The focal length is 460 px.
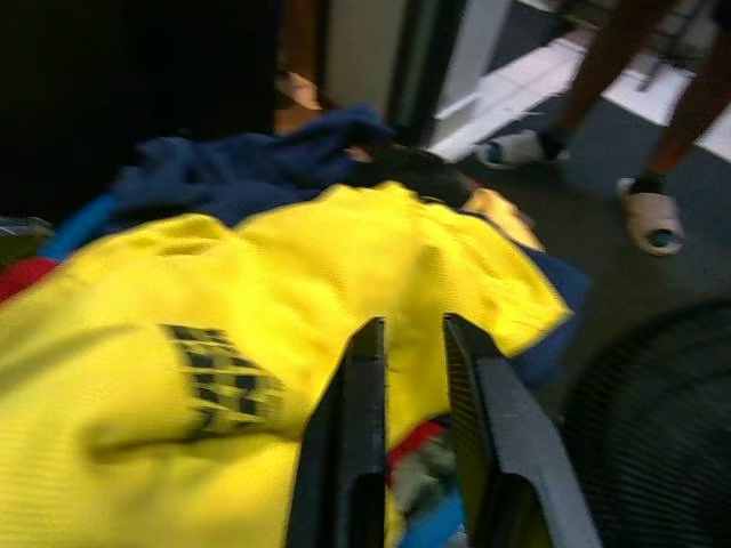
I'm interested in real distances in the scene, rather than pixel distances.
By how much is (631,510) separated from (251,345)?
0.35 metres

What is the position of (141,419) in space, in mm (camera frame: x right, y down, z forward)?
(-61, 40, 121)

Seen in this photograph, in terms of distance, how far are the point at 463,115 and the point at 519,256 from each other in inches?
38.53

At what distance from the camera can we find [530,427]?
7.2cm

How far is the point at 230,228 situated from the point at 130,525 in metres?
0.19

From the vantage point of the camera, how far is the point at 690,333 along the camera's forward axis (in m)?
0.31

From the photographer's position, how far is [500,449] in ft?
0.22

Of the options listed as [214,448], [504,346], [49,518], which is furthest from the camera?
[504,346]

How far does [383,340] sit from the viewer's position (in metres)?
0.09

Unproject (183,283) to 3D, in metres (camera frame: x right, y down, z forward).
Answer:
(-0.079, 0.006, 0.193)

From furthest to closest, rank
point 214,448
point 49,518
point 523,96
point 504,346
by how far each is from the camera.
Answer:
1. point 523,96
2. point 504,346
3. point 214,448
4. point 49,518

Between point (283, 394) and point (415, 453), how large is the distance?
14.8 cm

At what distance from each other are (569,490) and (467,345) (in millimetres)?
33

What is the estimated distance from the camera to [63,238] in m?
0.28

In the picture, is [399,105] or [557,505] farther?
[399,105]

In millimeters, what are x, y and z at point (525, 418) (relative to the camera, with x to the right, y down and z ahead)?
(25, 24, 73)

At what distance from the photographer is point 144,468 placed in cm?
12.4

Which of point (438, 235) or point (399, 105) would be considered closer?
point (438, 235)

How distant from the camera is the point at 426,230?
0.820 ft

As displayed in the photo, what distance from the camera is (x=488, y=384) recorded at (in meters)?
0.08

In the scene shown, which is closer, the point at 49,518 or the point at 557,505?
the point at 557,505

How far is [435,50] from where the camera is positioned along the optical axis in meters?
0.96
